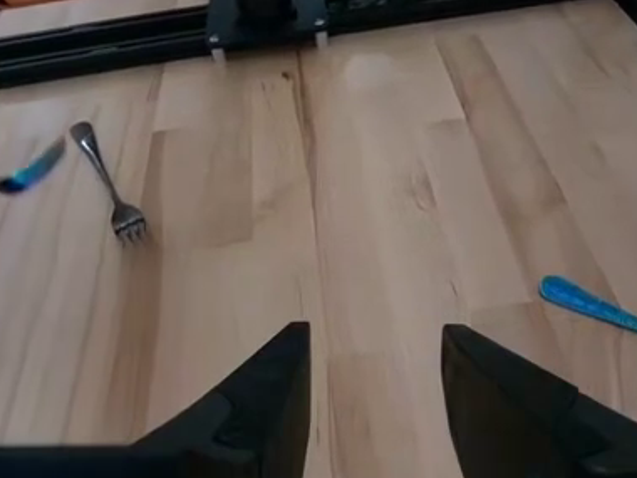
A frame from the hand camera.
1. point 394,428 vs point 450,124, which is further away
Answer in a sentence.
Point 450,124 is deeper.
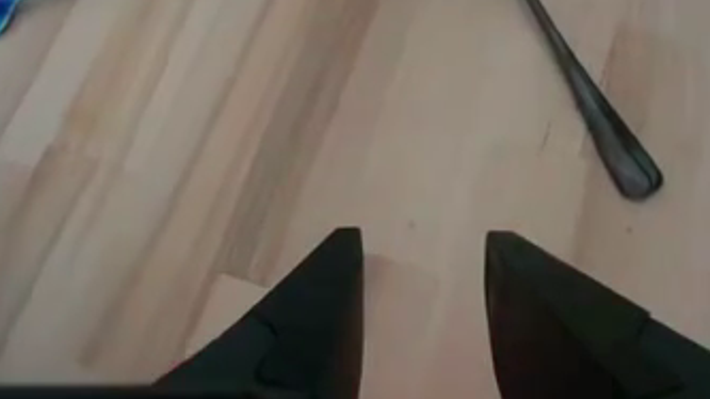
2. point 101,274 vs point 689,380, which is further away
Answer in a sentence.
Point 101,274 is deeper.
